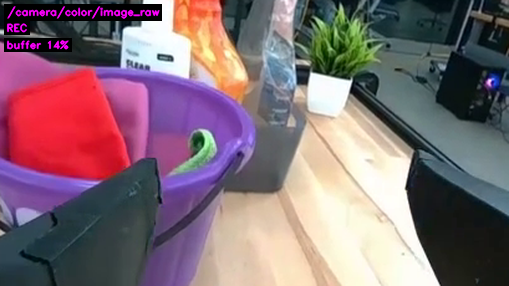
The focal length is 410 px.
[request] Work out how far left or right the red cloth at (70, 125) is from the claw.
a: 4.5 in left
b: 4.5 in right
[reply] a: 4.5 in left
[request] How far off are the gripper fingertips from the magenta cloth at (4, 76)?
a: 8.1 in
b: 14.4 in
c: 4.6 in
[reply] a: 8.1 in
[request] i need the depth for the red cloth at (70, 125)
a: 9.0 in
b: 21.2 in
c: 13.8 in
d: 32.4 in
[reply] a: 9.0 in
